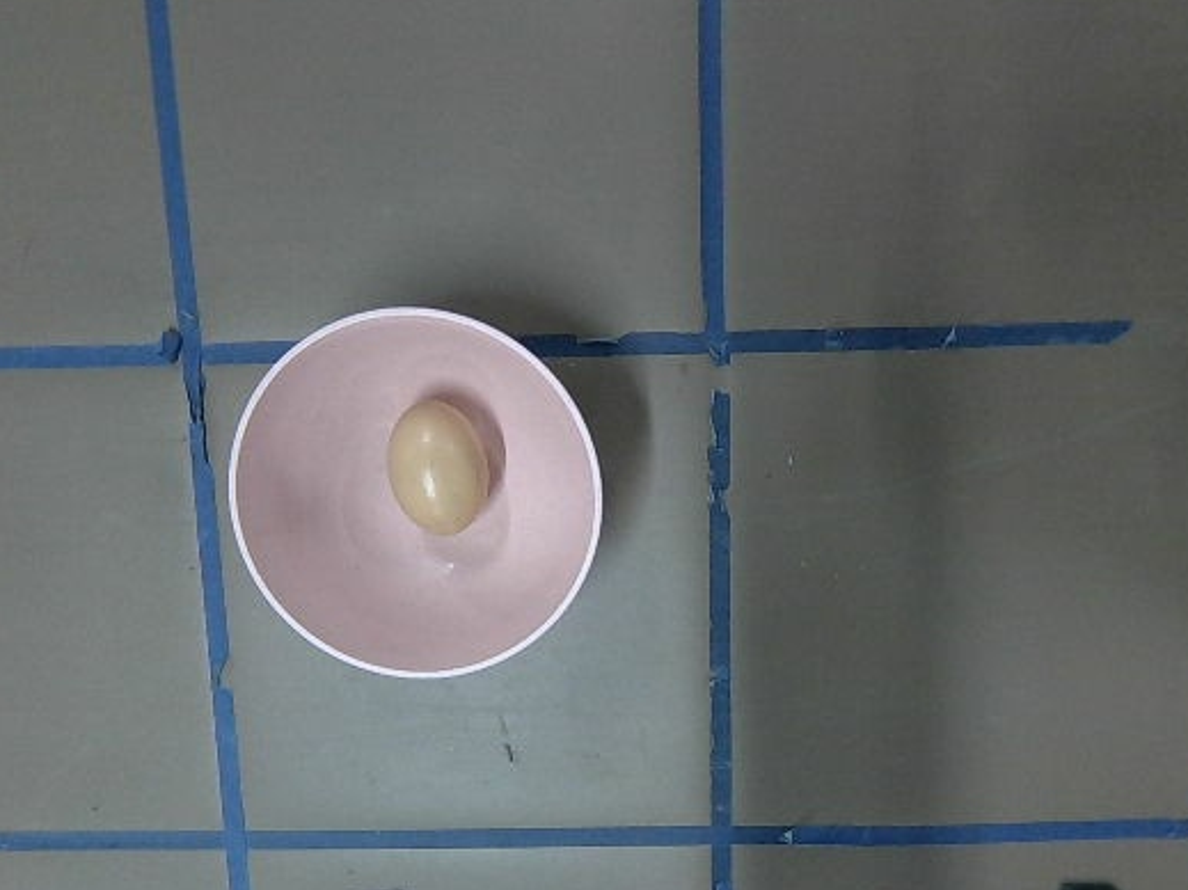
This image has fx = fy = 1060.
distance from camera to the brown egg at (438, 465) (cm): 45.4
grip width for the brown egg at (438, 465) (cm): 4.2
